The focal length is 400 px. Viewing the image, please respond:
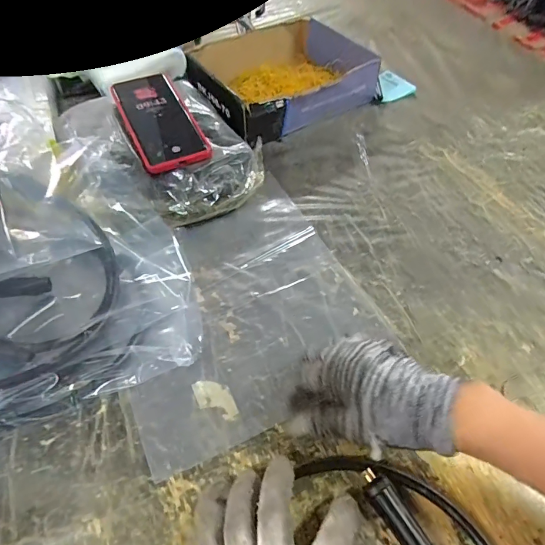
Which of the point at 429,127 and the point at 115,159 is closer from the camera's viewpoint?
the point at 115,159

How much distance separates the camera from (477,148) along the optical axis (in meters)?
0.592

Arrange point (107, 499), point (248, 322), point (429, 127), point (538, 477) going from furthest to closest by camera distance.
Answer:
point (429, 127)
point (248, 322)
point (107, 499)
point (538, 477)

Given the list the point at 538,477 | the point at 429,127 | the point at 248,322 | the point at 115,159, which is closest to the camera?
the point at 538,477

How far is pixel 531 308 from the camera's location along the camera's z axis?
42.6cm

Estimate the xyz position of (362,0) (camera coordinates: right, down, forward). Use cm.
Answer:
(20.6, -62.5, 92.4)

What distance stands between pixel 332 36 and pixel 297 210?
14.75 inches

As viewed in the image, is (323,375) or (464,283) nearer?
(323,375)

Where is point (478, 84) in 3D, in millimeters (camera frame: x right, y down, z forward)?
(361, -329, 704)

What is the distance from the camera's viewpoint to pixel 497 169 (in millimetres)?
565

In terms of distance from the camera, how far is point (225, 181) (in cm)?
47.8

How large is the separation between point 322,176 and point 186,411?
0.347m

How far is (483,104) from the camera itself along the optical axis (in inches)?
26.11

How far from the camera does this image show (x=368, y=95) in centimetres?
63.9

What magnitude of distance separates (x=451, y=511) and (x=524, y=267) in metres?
0.284

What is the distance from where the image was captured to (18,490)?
1.037 feet

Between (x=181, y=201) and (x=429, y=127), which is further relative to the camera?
(x=429, y=127)

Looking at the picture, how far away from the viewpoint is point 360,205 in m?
0.512

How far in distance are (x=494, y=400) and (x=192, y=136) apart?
40.7 cm

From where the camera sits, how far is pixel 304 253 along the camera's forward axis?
0.463 m

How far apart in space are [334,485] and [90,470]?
0.196 m

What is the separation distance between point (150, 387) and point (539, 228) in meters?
0.483

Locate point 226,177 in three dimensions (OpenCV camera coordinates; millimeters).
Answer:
(-55, -113, 479)
